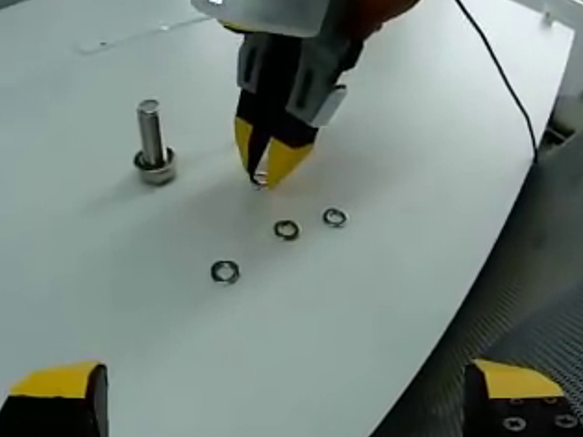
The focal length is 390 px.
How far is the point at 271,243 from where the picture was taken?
0.280m

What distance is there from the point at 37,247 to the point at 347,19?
0.265 meters

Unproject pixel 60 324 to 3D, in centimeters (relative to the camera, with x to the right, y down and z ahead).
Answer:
(-14.3, 6.8, 20.7)

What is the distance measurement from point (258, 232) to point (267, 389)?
0.119 meters

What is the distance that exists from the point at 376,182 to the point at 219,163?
141 mm

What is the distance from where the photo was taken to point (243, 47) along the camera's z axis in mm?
263

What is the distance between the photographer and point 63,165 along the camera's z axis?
0.311 meters

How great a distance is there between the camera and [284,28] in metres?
0.186

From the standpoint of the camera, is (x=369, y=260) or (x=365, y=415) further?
(x=369, y=260)

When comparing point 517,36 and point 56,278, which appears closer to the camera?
point 56,278

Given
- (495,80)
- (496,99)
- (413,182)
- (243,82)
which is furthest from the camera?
(495,80)

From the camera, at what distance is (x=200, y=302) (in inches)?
9.37

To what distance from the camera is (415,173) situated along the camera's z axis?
36.3cm

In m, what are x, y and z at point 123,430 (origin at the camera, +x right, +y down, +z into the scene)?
(-0.087, 0.114, 0.172)

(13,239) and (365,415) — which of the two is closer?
(365,415)

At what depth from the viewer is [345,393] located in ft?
0.680

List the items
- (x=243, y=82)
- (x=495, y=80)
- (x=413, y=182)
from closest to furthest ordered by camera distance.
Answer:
(x=243, y=82) → (x=413, y=182) → (x=495, y=80)

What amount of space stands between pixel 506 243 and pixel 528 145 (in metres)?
0.203

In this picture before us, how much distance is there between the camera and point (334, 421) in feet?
0.638

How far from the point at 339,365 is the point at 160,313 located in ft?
0.370

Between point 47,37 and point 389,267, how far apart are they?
0.667 meters

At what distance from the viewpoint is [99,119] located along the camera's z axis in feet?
1.212

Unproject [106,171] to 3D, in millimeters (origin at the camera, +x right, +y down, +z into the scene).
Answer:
(-161, -40, 313)
